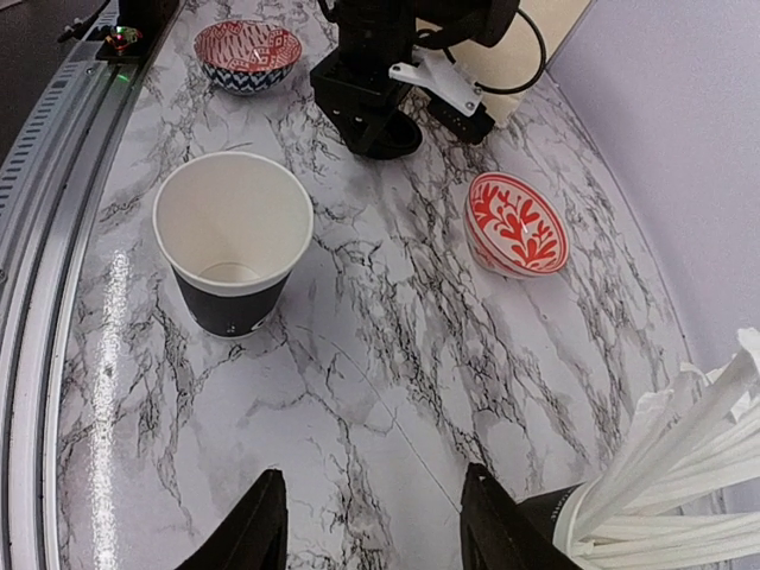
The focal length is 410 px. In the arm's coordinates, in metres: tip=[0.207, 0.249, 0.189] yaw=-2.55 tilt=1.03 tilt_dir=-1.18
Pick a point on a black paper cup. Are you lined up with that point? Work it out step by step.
Black paper cup: pixel (233, 213)
Spot straight below the gripper: (284, 496)
Offset right in the image: about -0.057 m
Offset up in the image: about 0.171 m
Image right, in the arm's axes = (cos(yaw), sin(yaw)) = (cos(-2.55), sin(-2.55)) = (-0.830, -0.558)
Image up, in the arm's axes = (-sin(yaw), cos(yaw)) = (0.558, -0.830)
Move = offset right * image right + offset up * image up = -0.057 * (-0.830, -0.558) + 0.171 * (0.558, -0.830) = (0.143, -0.110) m
Goal = tip + move = (0.207, 0.249) + (0.143, -0.110) = (0.350, 0.139) m
Distance to move = sqrt(0.143^2 + (-0.110)^2) = 0.180 m
Lined up (within 0.02 m)? 0.180 >= 0.02, so no
